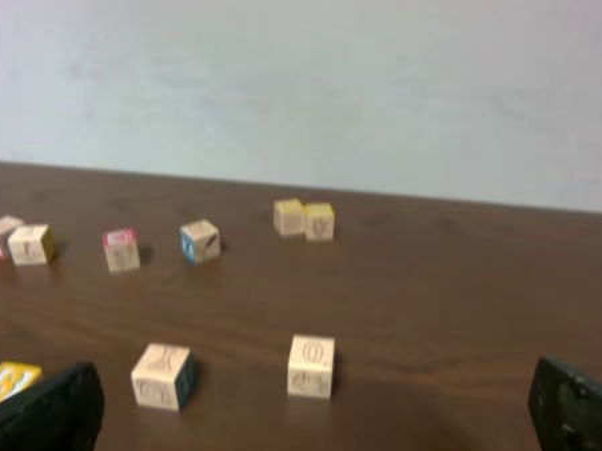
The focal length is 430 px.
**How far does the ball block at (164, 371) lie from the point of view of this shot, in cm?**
I'd say 28 cm.

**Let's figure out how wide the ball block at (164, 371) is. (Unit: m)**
I'd say 0.04 m.

